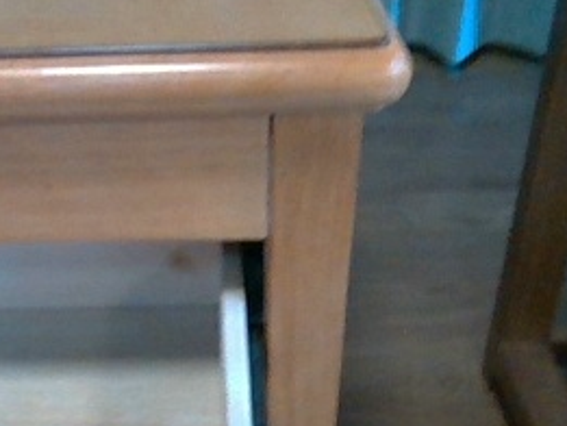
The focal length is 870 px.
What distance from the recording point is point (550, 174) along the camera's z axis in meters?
0.786

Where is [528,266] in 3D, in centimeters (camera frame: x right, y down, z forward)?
(23.0, 5.2, 84.3)

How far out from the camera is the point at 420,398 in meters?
0.908

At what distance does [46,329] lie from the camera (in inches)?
19.63

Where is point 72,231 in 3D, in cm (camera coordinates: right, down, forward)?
(-9.4, 0.8, 38.0)

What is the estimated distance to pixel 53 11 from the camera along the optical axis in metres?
0.375

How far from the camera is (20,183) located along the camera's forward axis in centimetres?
36.5

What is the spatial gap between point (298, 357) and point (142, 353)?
103 mm

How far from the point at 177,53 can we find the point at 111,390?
203mm

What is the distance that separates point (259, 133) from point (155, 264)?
0.168 m

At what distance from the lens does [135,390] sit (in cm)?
45.9

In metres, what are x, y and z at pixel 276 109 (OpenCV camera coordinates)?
(-0.003, -0.041, 0.351)

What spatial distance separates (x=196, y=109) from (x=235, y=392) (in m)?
0.118

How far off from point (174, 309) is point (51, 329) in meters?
0.075

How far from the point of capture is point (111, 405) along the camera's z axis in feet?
1.467

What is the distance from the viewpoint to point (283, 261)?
39.7 cm

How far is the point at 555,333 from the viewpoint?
3.026 ft

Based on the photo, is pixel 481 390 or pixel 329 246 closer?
pixel 329 246

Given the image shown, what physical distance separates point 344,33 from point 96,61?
9.9 centimetres
